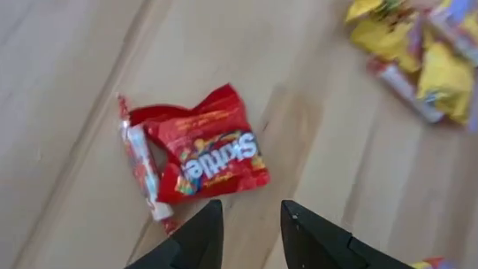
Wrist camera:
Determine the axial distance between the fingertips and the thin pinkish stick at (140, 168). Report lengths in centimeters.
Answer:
5.8
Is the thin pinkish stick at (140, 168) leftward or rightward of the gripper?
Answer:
left
